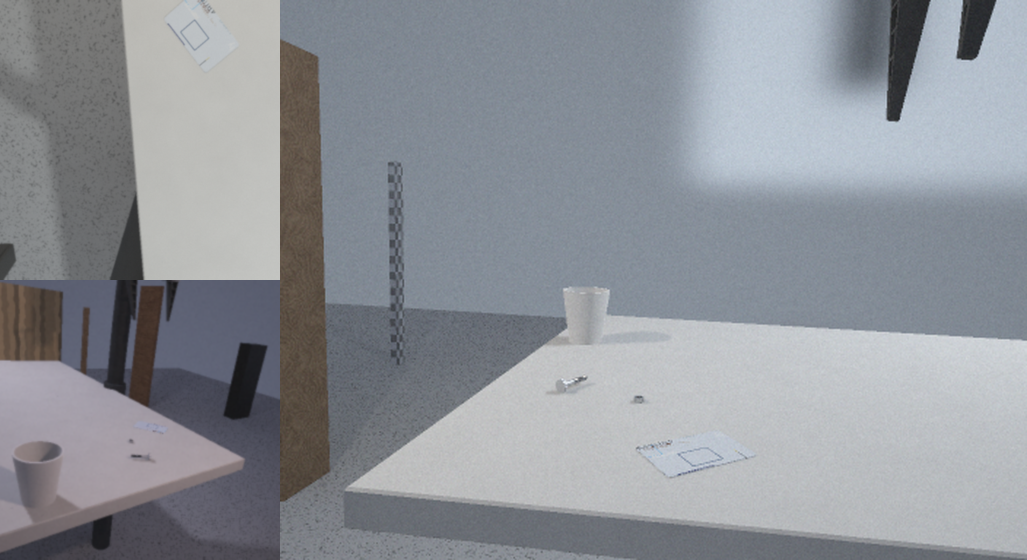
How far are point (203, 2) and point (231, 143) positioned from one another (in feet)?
0.60

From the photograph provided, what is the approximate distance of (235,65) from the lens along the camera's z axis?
1.148 ft

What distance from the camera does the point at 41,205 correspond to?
129.3 cm

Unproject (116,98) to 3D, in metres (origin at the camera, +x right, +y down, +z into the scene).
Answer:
(-0.098, -0.172, 1.170)

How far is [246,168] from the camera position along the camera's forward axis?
373 mm

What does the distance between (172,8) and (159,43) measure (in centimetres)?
4.4

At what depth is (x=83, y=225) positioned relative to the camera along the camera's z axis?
4.239 feet

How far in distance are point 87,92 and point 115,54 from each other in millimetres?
196

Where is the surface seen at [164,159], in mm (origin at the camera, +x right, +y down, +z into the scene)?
(34, 28, 382)

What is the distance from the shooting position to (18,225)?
1.32 meters

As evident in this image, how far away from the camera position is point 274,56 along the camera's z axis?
0.34m

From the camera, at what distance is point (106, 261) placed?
51.81 inches

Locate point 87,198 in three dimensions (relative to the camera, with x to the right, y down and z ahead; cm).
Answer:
(-23.3, 26.0, 126.5)

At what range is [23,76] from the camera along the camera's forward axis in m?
1.19

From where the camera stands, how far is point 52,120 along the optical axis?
1214 mm

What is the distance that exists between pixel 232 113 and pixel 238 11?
0.13m
